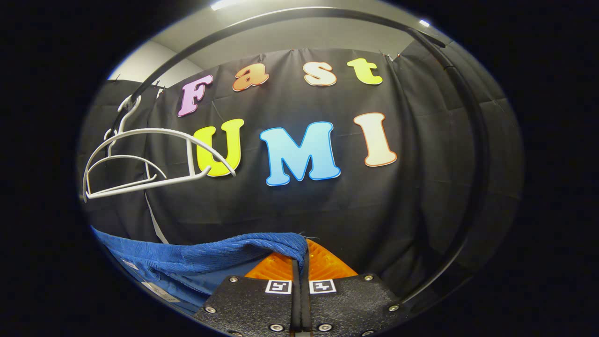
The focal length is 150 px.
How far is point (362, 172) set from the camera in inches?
27.81

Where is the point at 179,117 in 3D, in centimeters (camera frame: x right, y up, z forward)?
(-83.1, 42.3, 70.7)

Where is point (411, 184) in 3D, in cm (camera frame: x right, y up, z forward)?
(60.4, -7.6, 65.1)

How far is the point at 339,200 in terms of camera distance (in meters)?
0.71

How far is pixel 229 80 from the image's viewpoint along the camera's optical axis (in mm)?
721

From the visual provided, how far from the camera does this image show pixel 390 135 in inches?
26.78

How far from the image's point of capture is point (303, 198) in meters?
0.73

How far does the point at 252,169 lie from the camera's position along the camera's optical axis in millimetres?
737

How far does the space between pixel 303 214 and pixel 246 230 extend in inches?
12.58

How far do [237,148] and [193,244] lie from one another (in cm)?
73.2

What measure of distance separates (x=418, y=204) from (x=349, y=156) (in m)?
0.51

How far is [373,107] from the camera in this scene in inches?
27.50

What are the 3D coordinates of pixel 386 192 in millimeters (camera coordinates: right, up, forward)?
(449, -122, 684)

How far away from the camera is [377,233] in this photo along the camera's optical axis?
2.284ft

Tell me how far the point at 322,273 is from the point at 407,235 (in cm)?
95.3

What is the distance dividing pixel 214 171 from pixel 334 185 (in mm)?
639

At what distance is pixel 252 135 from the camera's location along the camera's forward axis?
74.5cm

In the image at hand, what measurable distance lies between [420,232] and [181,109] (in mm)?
1808
